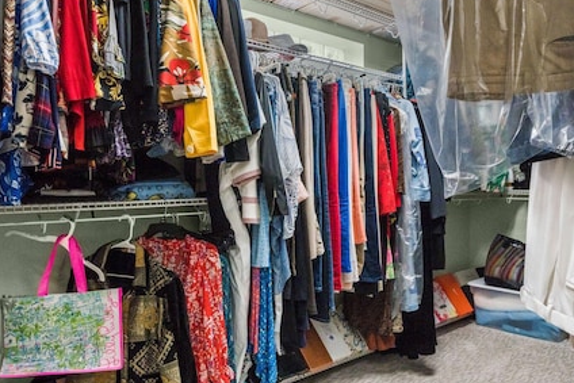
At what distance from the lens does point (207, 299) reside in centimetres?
181

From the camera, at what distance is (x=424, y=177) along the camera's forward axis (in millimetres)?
2402

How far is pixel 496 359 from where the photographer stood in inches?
104

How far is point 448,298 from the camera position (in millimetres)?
3351

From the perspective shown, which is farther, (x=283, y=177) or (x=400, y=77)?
(x=400, y=77)

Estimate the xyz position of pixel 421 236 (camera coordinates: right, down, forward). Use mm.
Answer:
(736, 244, 2429)

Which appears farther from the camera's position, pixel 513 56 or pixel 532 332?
pixel 532 332

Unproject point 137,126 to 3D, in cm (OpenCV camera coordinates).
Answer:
(-52, -22, 163)

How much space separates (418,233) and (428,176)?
0.31 meters

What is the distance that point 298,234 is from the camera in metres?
2.01

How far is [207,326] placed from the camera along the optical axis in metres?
1.80

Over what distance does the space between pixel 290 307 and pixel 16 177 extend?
1.16 metres

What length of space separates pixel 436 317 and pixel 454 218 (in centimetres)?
107

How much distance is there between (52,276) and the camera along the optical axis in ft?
6.39

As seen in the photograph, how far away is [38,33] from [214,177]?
79 centimetres

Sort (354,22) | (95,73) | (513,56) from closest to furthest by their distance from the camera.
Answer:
(513,56)
(95,73)
(354,22)

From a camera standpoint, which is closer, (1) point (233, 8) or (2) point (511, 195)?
(1) point (233, 8)

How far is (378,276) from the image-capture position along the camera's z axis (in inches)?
87.6

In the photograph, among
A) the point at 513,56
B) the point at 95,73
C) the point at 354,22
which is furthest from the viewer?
the point at 354,22

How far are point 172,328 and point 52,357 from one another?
0.40m

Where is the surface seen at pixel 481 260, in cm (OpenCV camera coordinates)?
(174, 62, 395)

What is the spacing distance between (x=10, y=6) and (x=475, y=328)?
3260mm

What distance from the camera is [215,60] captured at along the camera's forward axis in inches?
67.8
